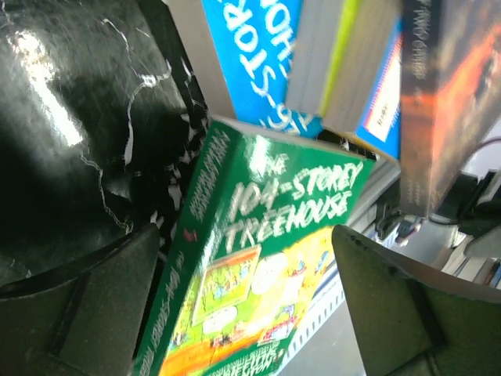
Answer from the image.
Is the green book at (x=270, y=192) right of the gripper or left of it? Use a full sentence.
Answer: Aligning the TCP with the green book at (x=270, y=192) requires a shift to the right.
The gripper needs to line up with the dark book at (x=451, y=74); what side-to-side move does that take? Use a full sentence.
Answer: Measured left/right from the fingertips, the dark book at (x=451, y=74) sits 101 millimetres right.
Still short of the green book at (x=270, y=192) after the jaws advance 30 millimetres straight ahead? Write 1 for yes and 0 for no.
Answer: 0
